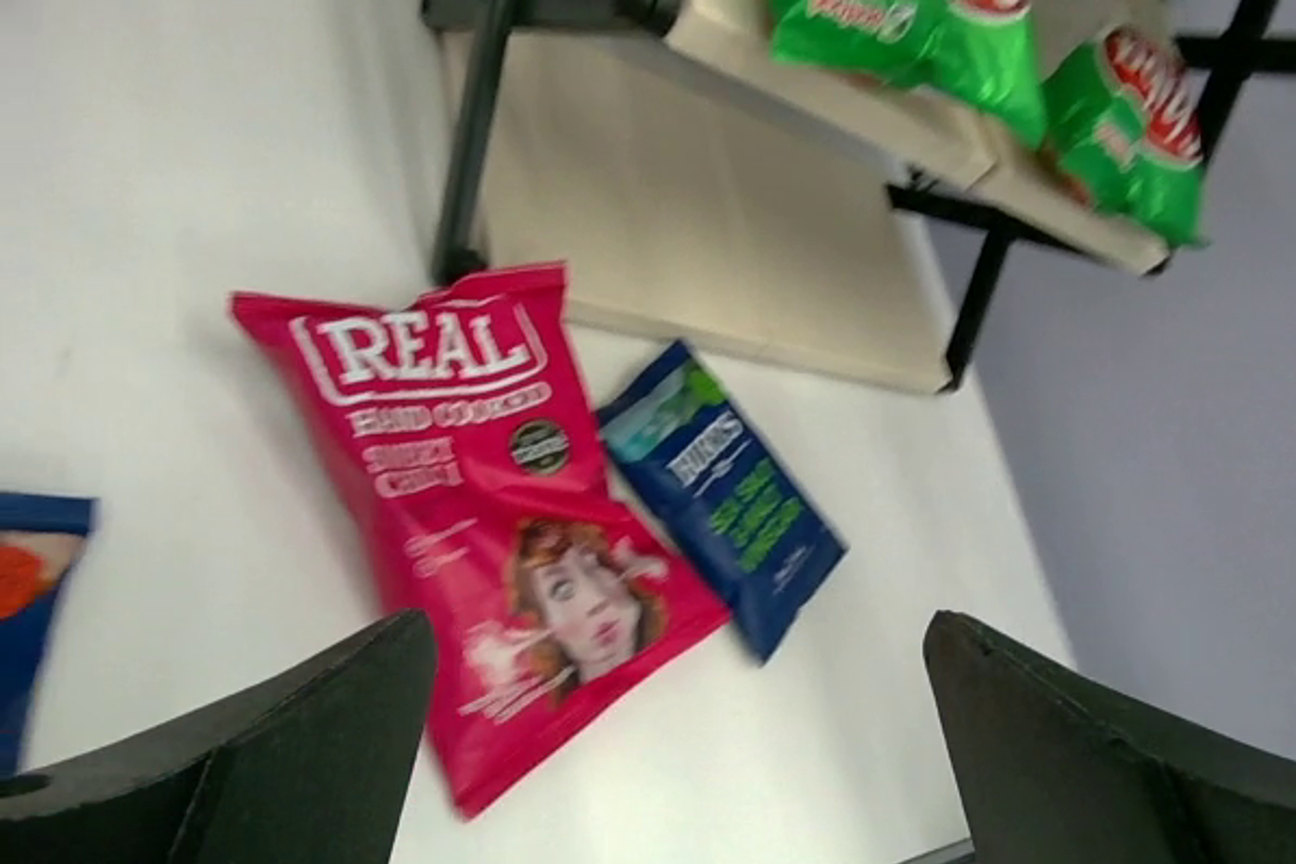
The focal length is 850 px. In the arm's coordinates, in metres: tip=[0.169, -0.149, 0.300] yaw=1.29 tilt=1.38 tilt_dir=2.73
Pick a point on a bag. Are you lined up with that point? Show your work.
Bag: at (678, 439)
Where the gripper would land if it went straight down: (299, 821)
Offset right in the picture ≈ 0.171 m
Offset up in the picture ≈ 0.245 m
Picture right, in the arm's axes = (cos(yaw), sin(yaw)) = (cos(1.29), sin(1.29)) = (0.277, 0.961)
Picture up, in the arm's axes = (-sin(yaw), cos(yaw)) = (-0.961, 0.277)
Move = offset right × picture right + offset up × picture up = 0.171 × (0.277, 0.961) + 0.245 × (-0.961, 0.277) = (-0.188, 0.232) m
Target = tip + move = (0.169, -0.149) + (-0.188, 0.232) = (-0.019, 0.083) m
Distance to move = √((-0.188)² + 0.232²) = 0.299 m
Lined up (within 0.02 m)? 0.299 ≥ 0.02, so no
